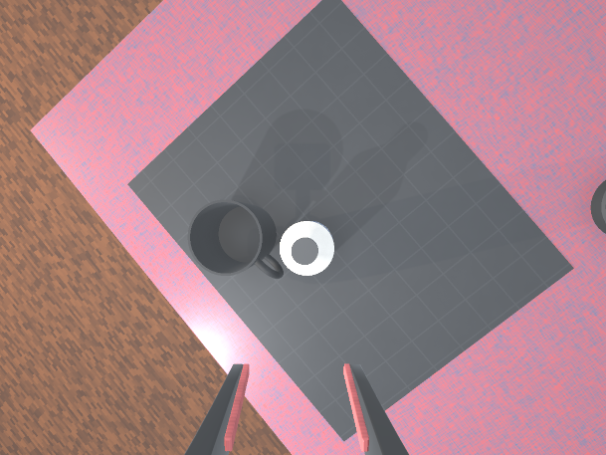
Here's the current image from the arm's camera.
What's the as-the-crow-flies distance from the bottle @ [306, 248] to the mug @ [233, 238]? Answer: About 17.6 centimeters.
The mug @ [233, 238] is further than the bottle @ [306, 248] by how much? Answer: About 13.8 centimeters.
Which is closer to the camera if you compare point [51, 66] and point [377, 202]? Answer: Point [377, 202].
Where along the depth axis is point [211, 101], counting from the camera? Answer: About 52.0 centimeters.
